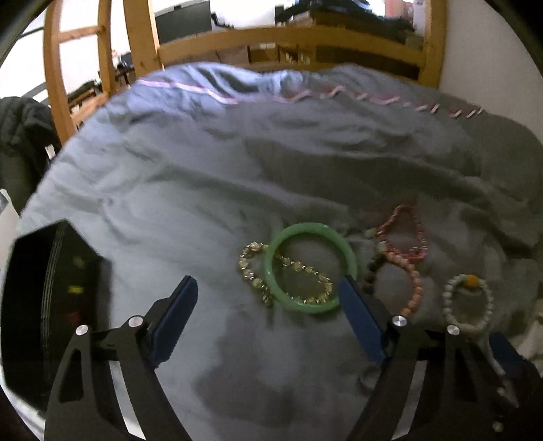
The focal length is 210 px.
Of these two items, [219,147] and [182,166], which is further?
[219,147]

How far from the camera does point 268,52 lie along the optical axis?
129.1 centimetres

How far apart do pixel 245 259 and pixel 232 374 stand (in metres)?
0.089

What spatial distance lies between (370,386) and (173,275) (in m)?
0.172

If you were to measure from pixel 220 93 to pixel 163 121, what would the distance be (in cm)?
15.0

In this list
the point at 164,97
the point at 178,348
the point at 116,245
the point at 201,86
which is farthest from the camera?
the point at 201,86

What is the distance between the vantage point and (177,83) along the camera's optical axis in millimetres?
322

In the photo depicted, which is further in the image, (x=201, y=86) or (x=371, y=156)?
(x=201, y=86)

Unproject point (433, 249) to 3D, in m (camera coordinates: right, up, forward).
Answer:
(0.162, -0.023, 0.160)

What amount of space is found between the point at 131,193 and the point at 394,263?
0.943ft

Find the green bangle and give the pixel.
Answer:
(312, 267)

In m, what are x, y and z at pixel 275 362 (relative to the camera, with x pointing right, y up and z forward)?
(0.004, -0.091, 0.117)

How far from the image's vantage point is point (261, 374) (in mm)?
111

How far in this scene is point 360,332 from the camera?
0.080 m

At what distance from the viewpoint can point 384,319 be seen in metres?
0.072

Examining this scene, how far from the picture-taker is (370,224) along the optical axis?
183mm

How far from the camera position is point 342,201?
191mm

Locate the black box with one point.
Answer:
(51, 305)

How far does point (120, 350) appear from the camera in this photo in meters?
0.050
